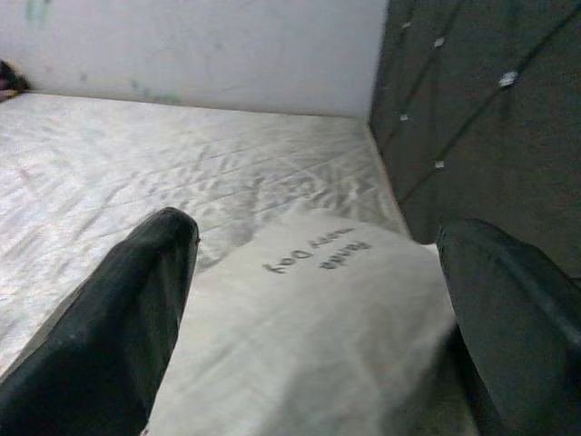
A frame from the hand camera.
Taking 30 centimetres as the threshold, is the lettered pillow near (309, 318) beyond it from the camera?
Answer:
yes
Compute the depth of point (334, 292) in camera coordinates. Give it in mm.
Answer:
397 millimetres.
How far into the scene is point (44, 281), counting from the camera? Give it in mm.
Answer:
Close to 600 millimetres.
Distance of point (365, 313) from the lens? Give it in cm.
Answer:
About 38.2 centimetres.
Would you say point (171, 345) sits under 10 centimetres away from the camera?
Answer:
yes
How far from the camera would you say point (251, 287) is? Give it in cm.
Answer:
Point (251, 287) sits about 39.9 centimetres away.
